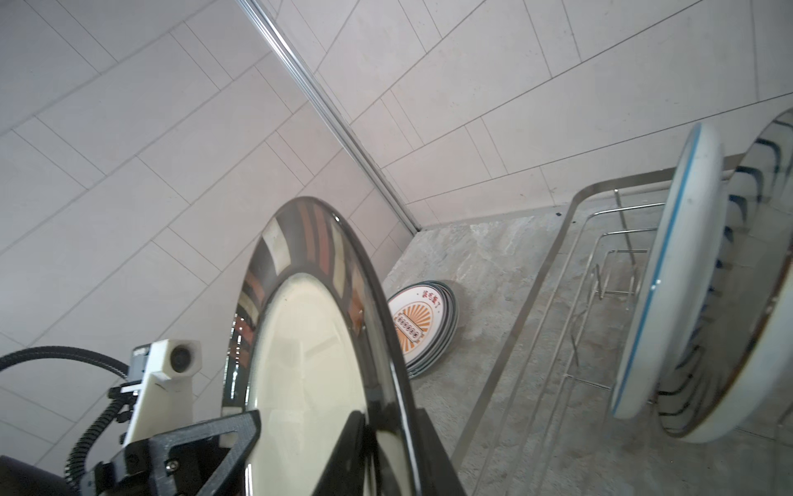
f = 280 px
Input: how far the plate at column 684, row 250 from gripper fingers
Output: I'd put it at 0.175 m.
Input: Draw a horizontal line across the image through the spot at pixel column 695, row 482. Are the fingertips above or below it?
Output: In the image, the fingertips are above the spot at pixel column 695, row 482.
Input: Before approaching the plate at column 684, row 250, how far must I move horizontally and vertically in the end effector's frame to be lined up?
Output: Move 0.158 m right and 0.030 m up.
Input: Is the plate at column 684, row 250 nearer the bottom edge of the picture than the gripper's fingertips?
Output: No.
